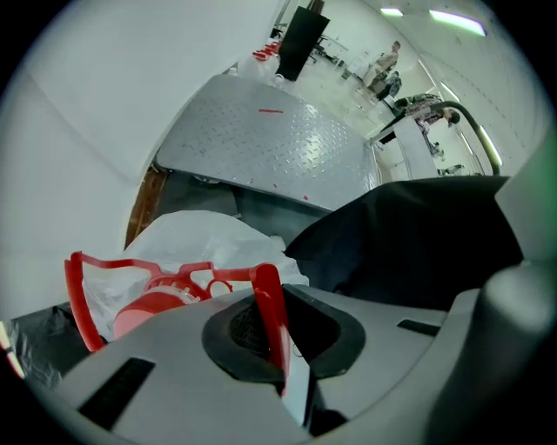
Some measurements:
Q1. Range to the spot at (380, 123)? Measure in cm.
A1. It's roughly 232.1 cm from the lens.

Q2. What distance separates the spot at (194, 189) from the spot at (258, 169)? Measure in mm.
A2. 287 mm or so.

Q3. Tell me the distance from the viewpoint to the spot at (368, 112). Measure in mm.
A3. About 2190 mm from the camera.

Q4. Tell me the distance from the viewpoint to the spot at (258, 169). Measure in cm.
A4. Maybe 46.4 cm.

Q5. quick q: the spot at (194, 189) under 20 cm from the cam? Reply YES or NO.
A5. NO

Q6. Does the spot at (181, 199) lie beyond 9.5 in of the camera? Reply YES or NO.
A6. YES

